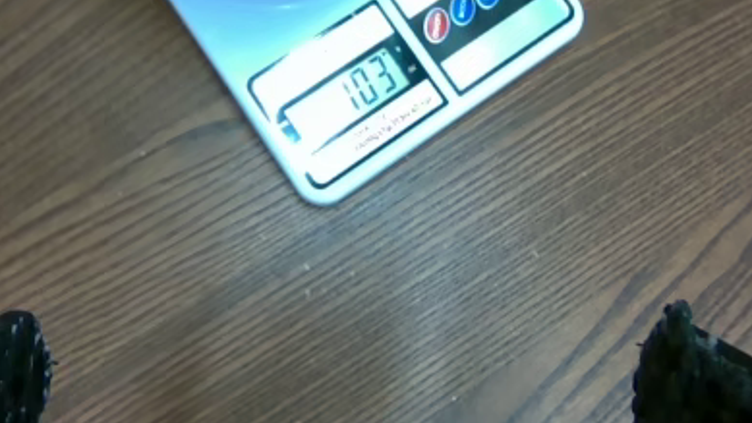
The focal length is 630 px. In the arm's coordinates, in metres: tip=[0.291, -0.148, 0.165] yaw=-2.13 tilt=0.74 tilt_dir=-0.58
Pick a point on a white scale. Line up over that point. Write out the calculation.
White scale: pixel (366, 26)
Spot straight below the gripper: (343, 323)
Error right in the image: about 0.008 m
Error up in the image: about 0.123 m
Image right, in the arm's axes = (cos(yaw), sin(yaw)) = (cos(-2.13), sin(-2.13)) = (-0.531, -0.848)
Image up, in the arm's axes = (-sin(yaw), cos(yaw)) = (0.848, -0.531)
Move = error right * image right + error up * image up = 0.008 * (-0.531, -0.848) + 0.123 * (0.848, -0.531) = (0.100, -0.072) m
New position = tip + move = (0.291, -0.148) + (0.100, -0.072) = (0.391, -0.220) m
Distance to move = sqrt(0.100^2 + (-0.072)^2) = 0.123 m
Lined up before moving (within 0.02 m)? 0.123 >= 0.02, so no
